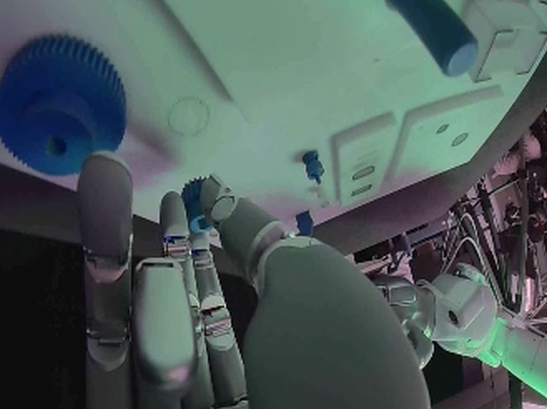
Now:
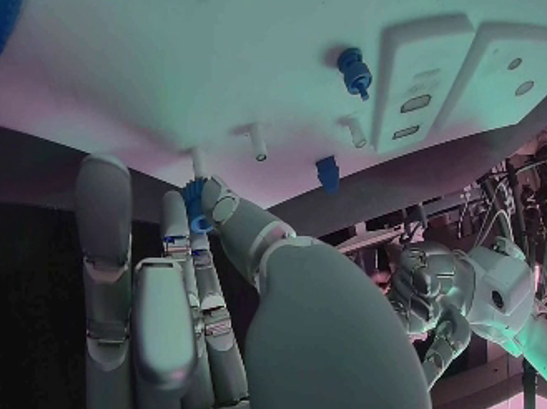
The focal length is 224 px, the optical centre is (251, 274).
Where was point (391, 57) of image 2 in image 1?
[337, 152]
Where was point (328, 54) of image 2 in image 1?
[295, 156]
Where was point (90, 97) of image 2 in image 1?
[149, 184]
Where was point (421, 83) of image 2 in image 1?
[364, 161]
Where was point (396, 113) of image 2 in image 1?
[349, 181]
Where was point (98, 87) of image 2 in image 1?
[155, 179]
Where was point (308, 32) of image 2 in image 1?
[282, 148]
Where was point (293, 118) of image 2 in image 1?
[275, 192]
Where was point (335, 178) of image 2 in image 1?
[310, 227]
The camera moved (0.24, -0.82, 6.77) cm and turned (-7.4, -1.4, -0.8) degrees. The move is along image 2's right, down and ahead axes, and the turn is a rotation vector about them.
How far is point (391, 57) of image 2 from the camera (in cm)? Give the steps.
In image 1: (337, 152)
Lens distortion: too large to triangulate
Depth by eye ≈ 8.0 cm
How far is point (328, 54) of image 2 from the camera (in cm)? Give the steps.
In image 1: (295, 156)
Lens distortion: too large to triangulate
Depth by eye ≈ 8.6 cm
